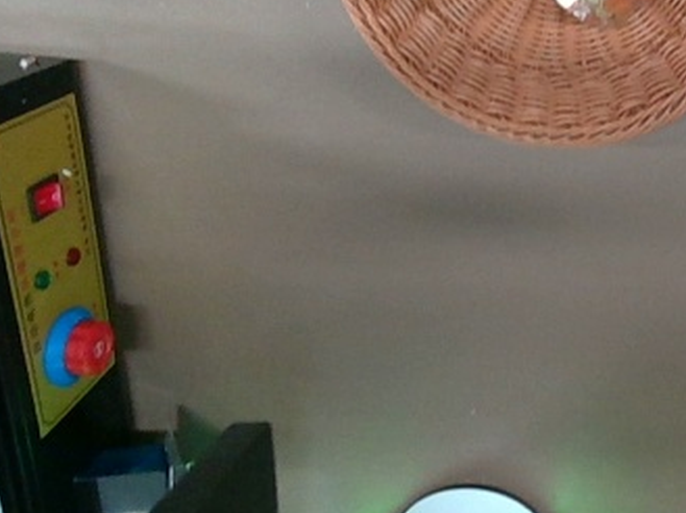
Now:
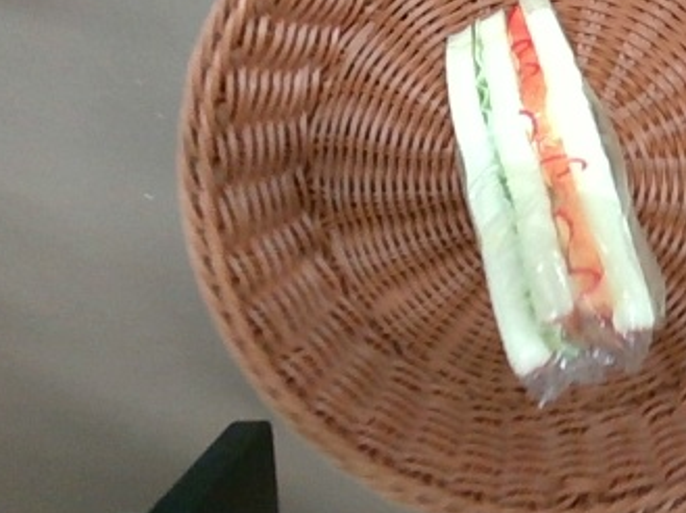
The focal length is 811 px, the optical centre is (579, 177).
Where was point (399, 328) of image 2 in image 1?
[491, 43]
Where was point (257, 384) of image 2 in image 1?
[415, 90]
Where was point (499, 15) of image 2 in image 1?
out of view
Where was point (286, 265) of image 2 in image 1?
[410, 18]
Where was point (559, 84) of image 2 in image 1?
out of view
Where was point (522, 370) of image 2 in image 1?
[567, 6]
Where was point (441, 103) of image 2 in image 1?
out of view
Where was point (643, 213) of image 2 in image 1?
out of view
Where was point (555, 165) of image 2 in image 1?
out of view
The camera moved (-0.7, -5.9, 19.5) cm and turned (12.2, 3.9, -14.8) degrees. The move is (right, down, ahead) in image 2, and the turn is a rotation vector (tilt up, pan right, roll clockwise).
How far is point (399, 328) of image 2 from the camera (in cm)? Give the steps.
Match in image 1: (491, 43)
Lens distortion: small
Corrected for the turn = (491, 43) rotated by (-12.2, -3.9, 14.8) degrees = (452, 190)
Disparity in y = 190 - 328 = -138 px
Pixels from centre = 190 - 177 = 13 px
Depth = (focal length * move down - pixels from centre * move ahead) / disparity = (811 * (-5.9) - 13 * 19.5) / (-138) = (-4784.9 - 253.5) / (-138) = -5038.4 / (-138) = 36.5 cm
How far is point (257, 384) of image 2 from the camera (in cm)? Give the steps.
Match in image 1: (415, 90)
Lens distortion: small
Corrected for the turn = (415, 90) rotated by (-12.2, -3.9, 14.8) degrees = (364, 215)
Disparity in y = 215 - 384 = -169 px
Pixels from centre = 215 - 177 = 38 px
Depth = (focal length * move down - pixels from centre * move ahead) / disparity = (811 * (-5.9) - 38 * 19.5) / (-169) = (-4784.9 - 741) / (-169) = -5525.9 / (-169) = 32.7 cm
